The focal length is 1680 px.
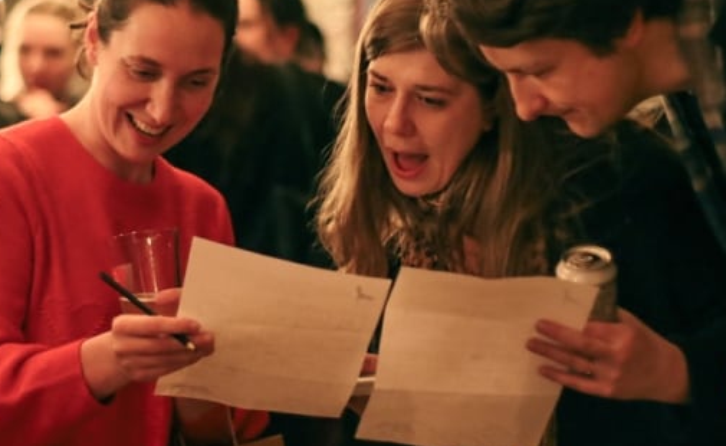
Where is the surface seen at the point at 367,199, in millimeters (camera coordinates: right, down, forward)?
(6, -33, 2333)

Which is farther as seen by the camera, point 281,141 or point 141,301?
point 281,141

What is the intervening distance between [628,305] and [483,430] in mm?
252

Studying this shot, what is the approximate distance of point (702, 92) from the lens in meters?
1.79

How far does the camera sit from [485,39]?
1847 mm

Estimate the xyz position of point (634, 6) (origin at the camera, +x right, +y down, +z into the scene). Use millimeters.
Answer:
(287, -229, 1801)

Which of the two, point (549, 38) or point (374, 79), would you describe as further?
point (374, 79)

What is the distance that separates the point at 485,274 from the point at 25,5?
3267 mm

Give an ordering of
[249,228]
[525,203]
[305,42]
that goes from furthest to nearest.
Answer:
[305,42], [249,228], [525,203]

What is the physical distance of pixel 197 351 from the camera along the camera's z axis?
189 cm

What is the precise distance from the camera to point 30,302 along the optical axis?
6.71 ft

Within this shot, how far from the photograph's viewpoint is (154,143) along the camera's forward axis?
2117 mm

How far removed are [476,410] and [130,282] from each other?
44cm

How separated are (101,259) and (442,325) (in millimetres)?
434

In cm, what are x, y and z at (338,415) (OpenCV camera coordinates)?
(-3, 24, 207)

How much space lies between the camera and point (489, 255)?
7.23ft

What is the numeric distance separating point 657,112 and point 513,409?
0.57 m

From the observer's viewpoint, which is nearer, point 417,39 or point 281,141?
point 417,39

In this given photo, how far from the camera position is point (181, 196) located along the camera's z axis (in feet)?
7.41

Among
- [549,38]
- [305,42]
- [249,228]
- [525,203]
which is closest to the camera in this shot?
[549,38]

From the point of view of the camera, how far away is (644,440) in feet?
6.90

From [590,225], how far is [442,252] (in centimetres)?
23

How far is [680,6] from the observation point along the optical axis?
5.97 ft
